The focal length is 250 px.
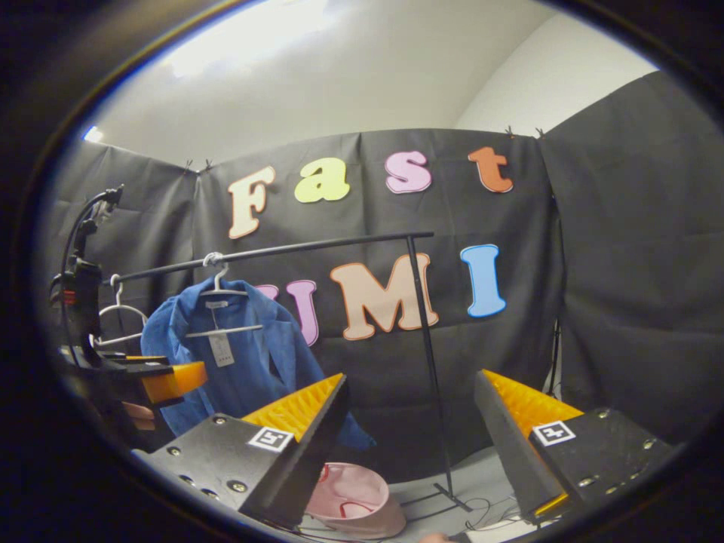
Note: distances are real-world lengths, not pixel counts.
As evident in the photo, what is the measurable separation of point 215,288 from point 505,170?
1190 millimetres

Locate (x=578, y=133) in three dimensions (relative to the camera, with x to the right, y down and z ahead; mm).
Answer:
(878, -714, 549)

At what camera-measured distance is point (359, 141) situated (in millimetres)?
982

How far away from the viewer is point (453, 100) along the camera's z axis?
5.812 feet

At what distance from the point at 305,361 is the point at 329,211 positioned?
2.105 ft

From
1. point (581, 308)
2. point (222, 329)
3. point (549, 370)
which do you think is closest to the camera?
point (222, 329)

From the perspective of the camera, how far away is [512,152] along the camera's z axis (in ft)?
2.869

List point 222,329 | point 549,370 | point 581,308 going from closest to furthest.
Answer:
point 222,329, point 581,308, point 549,370

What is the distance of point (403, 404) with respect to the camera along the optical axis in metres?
0.811

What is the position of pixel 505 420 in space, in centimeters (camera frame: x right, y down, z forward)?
(6.2, 7.9, 7.6)

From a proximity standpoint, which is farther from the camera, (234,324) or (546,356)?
(546,356)

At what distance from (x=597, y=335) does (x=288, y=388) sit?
1083mm

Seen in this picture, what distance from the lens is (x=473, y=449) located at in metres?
0.839

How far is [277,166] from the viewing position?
39.91 inches

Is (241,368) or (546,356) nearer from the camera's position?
(241,368)

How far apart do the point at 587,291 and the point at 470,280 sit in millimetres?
512

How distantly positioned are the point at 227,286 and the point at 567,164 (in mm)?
1340

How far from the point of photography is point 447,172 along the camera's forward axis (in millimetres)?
910

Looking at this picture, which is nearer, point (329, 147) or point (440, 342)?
point (440, 342)

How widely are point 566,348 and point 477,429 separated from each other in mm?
608

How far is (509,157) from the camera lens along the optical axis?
874mm

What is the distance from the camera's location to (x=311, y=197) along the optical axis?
96.0 cm

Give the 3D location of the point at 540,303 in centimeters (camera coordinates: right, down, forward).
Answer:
(72.4, 15.0, 78.6)
